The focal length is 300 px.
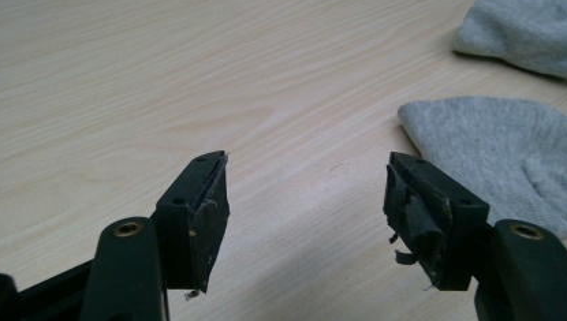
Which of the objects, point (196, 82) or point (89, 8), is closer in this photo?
point (196, 82)

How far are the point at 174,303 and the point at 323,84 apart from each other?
6.26 inches

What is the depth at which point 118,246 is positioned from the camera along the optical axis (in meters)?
0.061

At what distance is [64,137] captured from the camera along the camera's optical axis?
0.616 feet

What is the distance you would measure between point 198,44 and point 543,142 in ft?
0.785

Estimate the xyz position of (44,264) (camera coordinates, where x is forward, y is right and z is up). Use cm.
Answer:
(13.7, -11.2, -4.9)

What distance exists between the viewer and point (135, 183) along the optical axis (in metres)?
0.163

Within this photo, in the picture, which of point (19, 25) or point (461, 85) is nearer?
point (461, 85)

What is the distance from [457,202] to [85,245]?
0.519 ft

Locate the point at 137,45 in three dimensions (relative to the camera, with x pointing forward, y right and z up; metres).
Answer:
(0.249, -0.124, 0.097)

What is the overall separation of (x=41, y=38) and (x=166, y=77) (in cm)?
14.5

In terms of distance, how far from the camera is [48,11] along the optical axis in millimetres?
297

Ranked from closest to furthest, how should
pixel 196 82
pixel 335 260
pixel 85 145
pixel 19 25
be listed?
pixel 335 260 → pixel 85 145 → pixel 196 82 → pixel 19 25

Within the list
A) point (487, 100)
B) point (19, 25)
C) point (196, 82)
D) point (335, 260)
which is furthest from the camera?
point (19, 25)

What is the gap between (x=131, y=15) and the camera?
28.4cm

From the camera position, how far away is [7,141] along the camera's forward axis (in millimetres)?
188

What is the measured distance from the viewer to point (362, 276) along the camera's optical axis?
5.03 inches

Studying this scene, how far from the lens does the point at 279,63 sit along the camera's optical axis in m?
0.224

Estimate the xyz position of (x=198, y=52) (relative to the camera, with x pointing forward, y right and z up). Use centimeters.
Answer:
(23.8, -6.8, 8.7)

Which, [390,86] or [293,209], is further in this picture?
[390,86]

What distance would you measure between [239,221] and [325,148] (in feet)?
0.212

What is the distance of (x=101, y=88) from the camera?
216 millimetres

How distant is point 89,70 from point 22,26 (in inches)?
4.76
